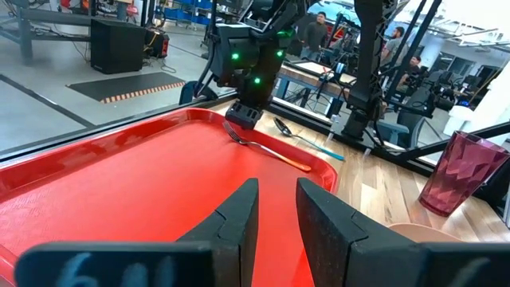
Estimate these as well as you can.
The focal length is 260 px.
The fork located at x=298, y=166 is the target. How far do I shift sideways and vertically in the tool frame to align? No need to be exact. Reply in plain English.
Aligning the claw with the fork located at x=298, y=166 in the gripper frame takes 73 millimeters right and 163 millimeters down.
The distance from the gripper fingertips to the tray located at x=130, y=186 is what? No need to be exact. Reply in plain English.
296 millimeters.
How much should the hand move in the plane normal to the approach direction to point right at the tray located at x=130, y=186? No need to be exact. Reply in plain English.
It's 180 millimeters left and 112 millimeters down in the gripper's frame.
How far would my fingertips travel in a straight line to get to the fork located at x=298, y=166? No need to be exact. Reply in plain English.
About 422 millimeters from the fork located at x=298, y=166.
